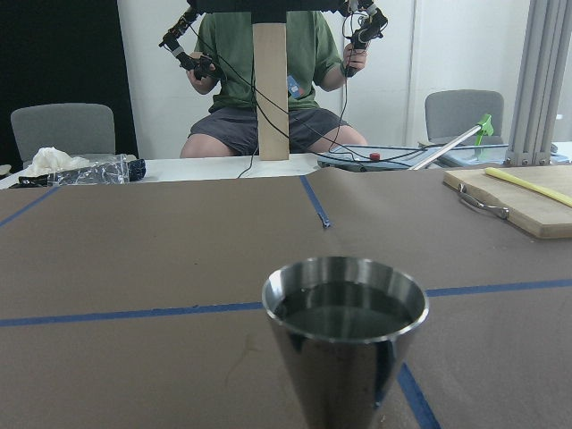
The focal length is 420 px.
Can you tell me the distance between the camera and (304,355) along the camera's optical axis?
0.108 meters

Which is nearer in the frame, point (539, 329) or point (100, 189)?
point (539, 329)

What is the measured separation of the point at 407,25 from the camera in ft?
8.134

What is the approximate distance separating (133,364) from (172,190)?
40.7cm

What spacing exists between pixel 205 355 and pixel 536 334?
227 millimetres

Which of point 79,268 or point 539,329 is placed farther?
point 79,268

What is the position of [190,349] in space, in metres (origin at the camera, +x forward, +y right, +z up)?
(0.282, -0.065, -0.090)

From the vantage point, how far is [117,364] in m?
0.270

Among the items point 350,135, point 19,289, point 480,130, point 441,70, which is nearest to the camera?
point 19,289

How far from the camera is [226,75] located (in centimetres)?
167.1

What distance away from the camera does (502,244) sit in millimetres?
427

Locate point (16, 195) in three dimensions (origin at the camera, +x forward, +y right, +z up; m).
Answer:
(0.648, -0.422, 0.034)

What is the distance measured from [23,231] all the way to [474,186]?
1.894 feet

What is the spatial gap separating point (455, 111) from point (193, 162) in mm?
1622

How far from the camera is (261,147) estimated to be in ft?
4.234

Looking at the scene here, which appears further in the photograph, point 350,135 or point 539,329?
point 350,135

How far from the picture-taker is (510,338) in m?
0.284

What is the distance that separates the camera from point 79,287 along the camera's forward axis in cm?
36.8

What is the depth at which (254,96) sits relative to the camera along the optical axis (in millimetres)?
1262

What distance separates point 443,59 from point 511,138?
211.7 cm

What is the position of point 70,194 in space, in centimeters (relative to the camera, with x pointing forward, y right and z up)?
(64.4, -33.5, 3.5)

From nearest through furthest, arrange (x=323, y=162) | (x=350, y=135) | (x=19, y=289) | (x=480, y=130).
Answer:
(x=19, y=289) < (x=323, y=162) < (x=480, y=130) < (x=350, y=135)

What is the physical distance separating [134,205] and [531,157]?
2.119 ft
